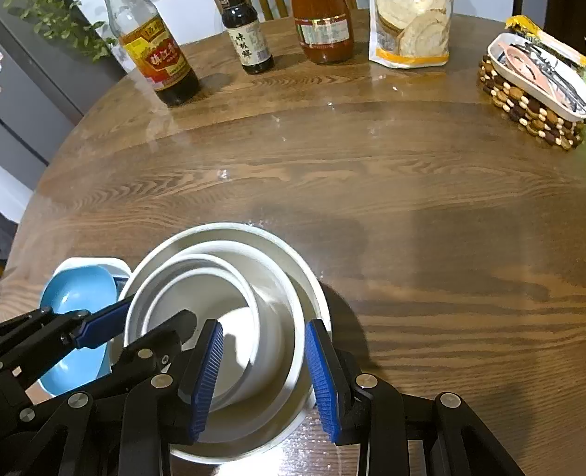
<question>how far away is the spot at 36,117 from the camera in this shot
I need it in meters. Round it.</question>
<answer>0.80 m</answer>
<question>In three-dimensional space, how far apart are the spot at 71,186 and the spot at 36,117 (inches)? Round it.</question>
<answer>39 in</answer>
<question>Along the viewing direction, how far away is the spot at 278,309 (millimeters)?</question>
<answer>152 mm</answer>
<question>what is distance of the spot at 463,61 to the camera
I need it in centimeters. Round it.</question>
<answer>30 cm</answer>
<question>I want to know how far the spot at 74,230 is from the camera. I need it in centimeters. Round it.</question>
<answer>30 cm</answer>
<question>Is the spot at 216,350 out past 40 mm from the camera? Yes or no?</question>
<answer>yes</answer>
